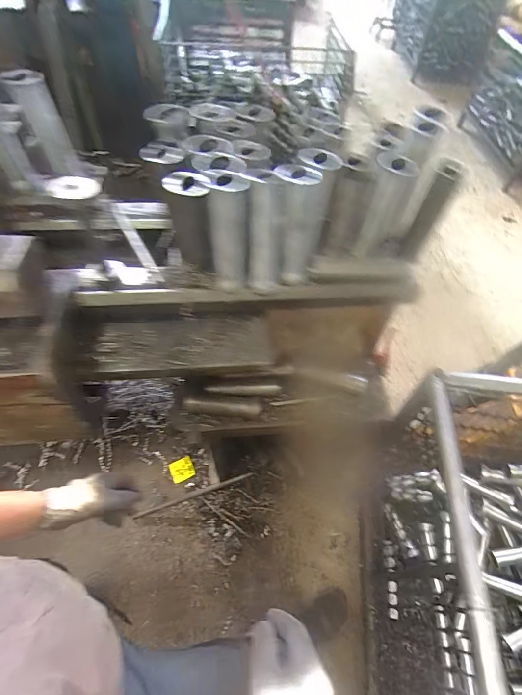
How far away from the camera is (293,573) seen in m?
1.080

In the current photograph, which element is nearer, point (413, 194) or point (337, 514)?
point (413, 194)

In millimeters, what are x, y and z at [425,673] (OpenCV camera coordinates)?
(403, 799, 773)

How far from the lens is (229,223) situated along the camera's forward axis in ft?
1.700

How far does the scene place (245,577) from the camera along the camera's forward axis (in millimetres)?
1078

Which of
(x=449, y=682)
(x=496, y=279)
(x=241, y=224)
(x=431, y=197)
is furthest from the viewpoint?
(x=496, y=279)

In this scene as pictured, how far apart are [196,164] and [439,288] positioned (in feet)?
5.538

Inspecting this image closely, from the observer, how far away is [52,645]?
0.873 ft

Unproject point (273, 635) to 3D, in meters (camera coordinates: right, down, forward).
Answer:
(0.014, 0.322, 0.362)

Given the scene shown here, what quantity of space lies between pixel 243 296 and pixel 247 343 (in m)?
0.097

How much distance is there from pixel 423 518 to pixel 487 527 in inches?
7.00

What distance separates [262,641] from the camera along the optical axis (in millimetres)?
358

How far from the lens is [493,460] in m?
0.972

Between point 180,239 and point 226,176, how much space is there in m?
0.169

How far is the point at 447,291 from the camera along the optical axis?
1825mm

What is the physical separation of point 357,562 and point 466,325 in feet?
4.235

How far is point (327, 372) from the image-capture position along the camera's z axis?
843mm

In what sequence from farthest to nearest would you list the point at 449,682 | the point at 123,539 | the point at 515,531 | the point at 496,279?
1. the point at 496,279
2. the point at 123,539
3. the point at 515,531
4. the point at 449,682

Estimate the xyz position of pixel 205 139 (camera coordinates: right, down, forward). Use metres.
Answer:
(-0.087, -0.330, 0.570)

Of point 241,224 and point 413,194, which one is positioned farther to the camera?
point 413,194

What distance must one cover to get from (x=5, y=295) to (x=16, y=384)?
12.7 centimetres

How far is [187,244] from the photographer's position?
2.038 ft
